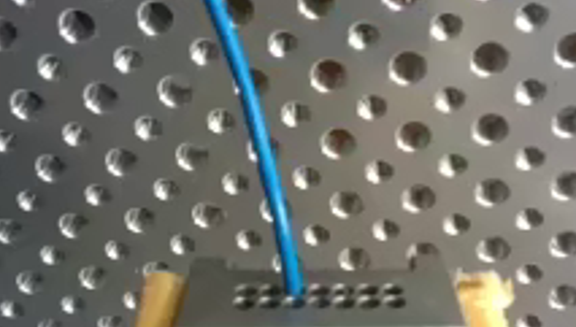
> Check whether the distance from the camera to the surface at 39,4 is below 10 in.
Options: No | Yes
Yes
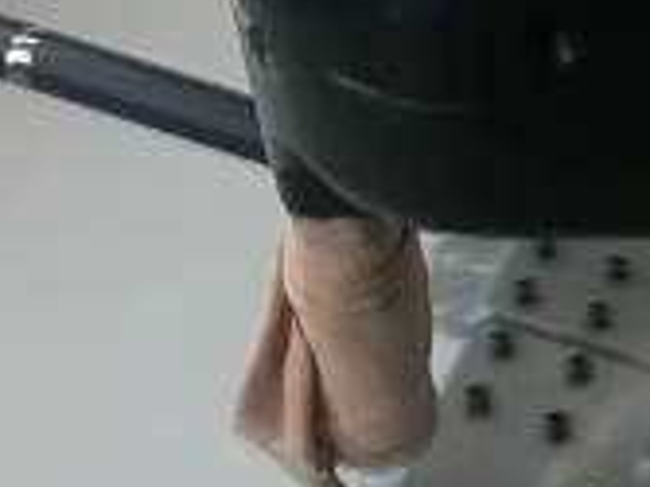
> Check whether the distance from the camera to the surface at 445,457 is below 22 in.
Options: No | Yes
Yes
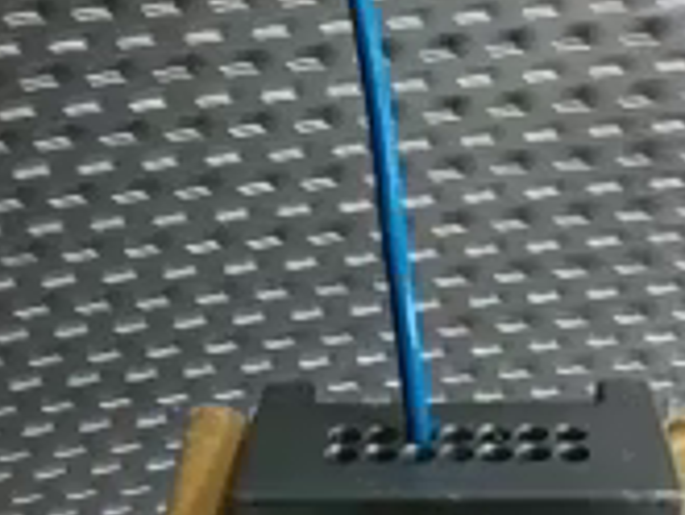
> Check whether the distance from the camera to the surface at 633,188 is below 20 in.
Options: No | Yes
Yes
